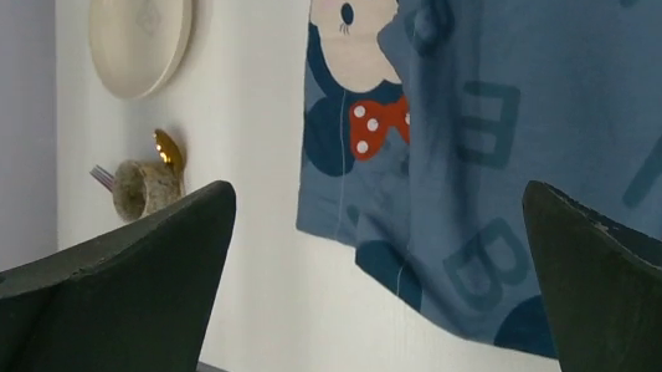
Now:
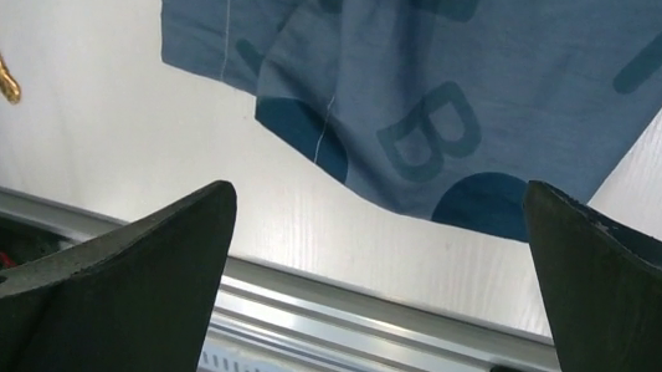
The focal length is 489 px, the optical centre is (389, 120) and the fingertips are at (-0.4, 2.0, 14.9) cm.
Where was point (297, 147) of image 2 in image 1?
[384, 283]
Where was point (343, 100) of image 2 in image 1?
[415, 236]
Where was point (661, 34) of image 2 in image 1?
[650, 155]
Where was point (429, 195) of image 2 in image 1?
[491, 322]
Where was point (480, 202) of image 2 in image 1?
[535, 324]
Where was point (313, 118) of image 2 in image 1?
[395, 256]
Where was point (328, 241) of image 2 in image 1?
out of view
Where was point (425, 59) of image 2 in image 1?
[476, 200]
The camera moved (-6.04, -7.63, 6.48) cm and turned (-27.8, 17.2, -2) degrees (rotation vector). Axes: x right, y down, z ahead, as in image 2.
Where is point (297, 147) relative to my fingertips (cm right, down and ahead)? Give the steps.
Match in image 1: (384, 283)
Lens distortion: small
Without the rotation = (384, 283) rotated by (27.8, -17.2, 2) degrees = (231, 37)
Disparity in y = 37 − 147 = -110 px
Pixels from centre = 37 − 120 = -83 px
Depth = (focal length × move down − pixels from centre × move ahead) / disparity = (489 × (-7.63) − (-83) × 6.48) / (-110) = (-3731.07 − (-537.84)) / (-110) = -3193.23 / (-110) = 29.0 cm
Right of the camera = (x − centre x) × depth / focal length = (297 − 389) × 29.0 / 489 = -5.5 cm
Down from the camera = (y − centre y) × depth / focal length = (147 − 120) × 29.0 / 489 = 1.6 cm
From the fingertips = (right, down, depth) − fingertips = (-5.5, 1.6, 29.0) − (-0.4, 2.0, 14.9) = (-5.1, -0.4, 14.1) cm
If I closed now, would that point be between the fingertips? no
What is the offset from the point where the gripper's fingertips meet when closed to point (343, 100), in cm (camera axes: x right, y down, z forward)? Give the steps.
Match in image 1: (415, 236)
Lens distortion: small
Without the rotation = (415, 236) rotated by (27.8, -17.2, 2) degrees = (262, -10)
Disparity in y = -10 − 100 = -110 px
Pixels from centre = -10 − 120 = -130 px
Depth = (focal length × move down − pixels from centre × move ahead) / disparity = (489 × (-7.63) − (-130) × 6.48) / (-110) = (-3731.07 − (-842.4)) / (-110) = -2888.67 / (-110) = 26.3 cm
Right of the camera = (x − centre x) × depth / focal length = (343 − 389) × 26.3 / 489 = -2.5 cm
Down from the camera = (y − centre y) × depth / focal length = (100 − 120) × 26.3 / 489 = -1.1 cm
From the fingertips = (right, down, depth) − fingertips = (-2.5, -1.1, 26.3) − (-0.4, 2.0, 14.9) = (-2.1, -3.1, 11.4) cm
If I closed now, would that point be between the fingertips? no
